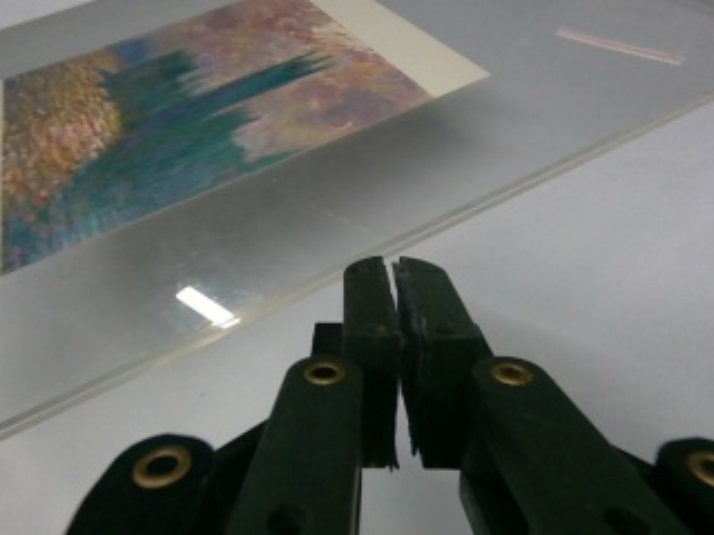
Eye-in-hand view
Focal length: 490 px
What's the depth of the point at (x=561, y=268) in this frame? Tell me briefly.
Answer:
Estimated at 16.0 centimeters.
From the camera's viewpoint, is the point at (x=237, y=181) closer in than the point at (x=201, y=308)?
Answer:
no
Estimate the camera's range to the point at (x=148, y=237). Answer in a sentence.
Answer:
The depth is 21.3 centimeters.
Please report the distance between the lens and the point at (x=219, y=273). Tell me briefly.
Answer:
Looks like 19.1 centimeters.
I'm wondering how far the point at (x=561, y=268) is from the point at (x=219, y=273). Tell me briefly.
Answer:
Just about 12.5 centimeters.
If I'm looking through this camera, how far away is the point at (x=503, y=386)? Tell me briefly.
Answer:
6.8 centimeters.
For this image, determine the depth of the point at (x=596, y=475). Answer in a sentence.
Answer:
It's about 5.3 centimeters away.
